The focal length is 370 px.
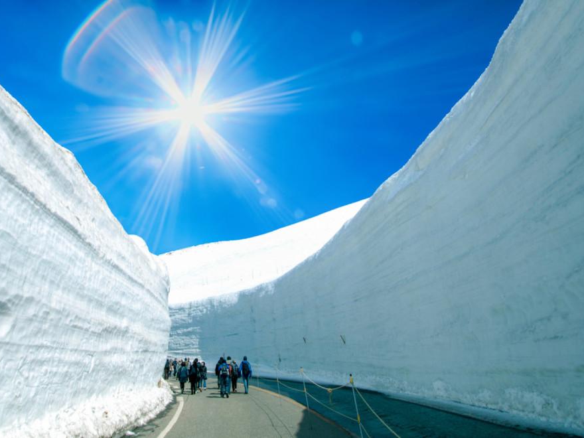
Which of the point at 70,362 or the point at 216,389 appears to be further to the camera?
the point at 216,389

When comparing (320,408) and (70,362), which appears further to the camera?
(320,408)

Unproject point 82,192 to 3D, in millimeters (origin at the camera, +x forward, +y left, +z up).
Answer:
(7045, 4004, 514)

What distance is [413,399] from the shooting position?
337 inches

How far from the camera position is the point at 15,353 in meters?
4.40

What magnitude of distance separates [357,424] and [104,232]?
6321 mm

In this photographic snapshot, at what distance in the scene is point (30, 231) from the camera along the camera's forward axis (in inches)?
191

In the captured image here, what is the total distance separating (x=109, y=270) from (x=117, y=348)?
66.4 inches

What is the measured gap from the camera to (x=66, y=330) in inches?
221

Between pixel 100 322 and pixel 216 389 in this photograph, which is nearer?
pixel 100 322

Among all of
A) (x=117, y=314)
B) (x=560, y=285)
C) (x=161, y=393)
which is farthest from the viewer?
(x=161, y=393)

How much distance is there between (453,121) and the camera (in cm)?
759

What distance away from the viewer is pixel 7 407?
417 cm

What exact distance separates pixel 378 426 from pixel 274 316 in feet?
44.7

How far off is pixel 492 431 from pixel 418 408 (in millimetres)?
2504

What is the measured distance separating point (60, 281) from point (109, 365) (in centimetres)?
253

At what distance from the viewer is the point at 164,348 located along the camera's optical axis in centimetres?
1334

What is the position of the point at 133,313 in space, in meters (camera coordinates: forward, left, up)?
(9.26, 4.00, -2.38)

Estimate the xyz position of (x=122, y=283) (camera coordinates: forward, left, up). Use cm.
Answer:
(850, 391, -148)

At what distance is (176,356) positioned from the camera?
2658 centimetres

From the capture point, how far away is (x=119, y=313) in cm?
812

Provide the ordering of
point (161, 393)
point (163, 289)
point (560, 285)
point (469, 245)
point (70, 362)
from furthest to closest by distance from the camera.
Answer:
point (163, 289) > point (161, 393) > point (469, 245) > point (70, 362) > point (560, 285)

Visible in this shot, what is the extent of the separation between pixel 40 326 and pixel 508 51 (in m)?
8.25
